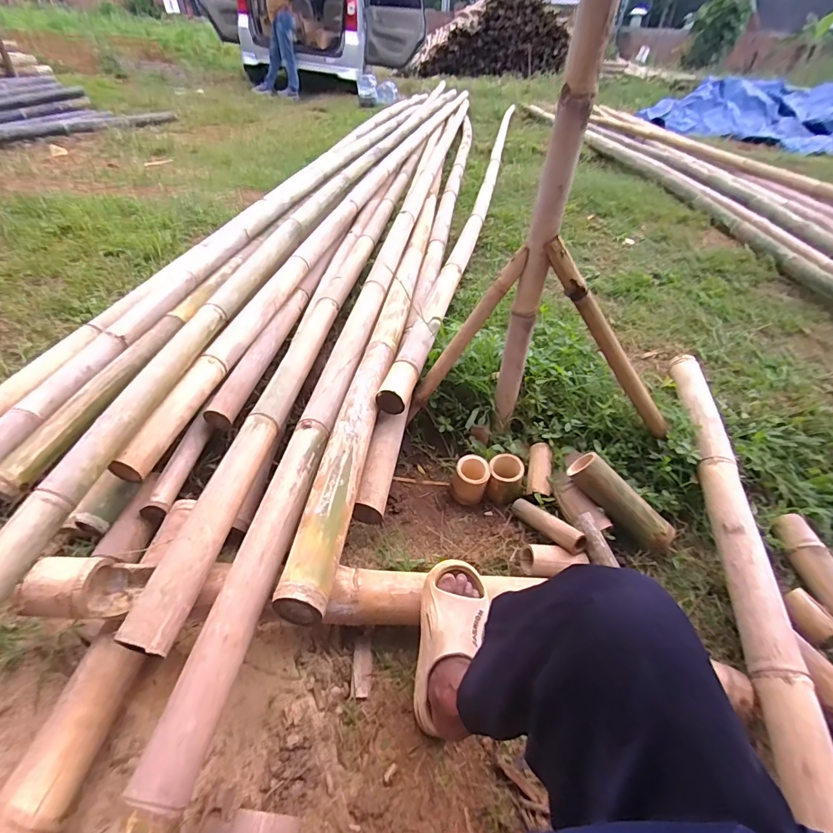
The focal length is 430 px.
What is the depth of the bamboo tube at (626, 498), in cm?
95.7
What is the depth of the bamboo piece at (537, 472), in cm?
106.0
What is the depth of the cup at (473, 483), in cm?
102.8
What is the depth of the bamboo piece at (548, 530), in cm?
94.0
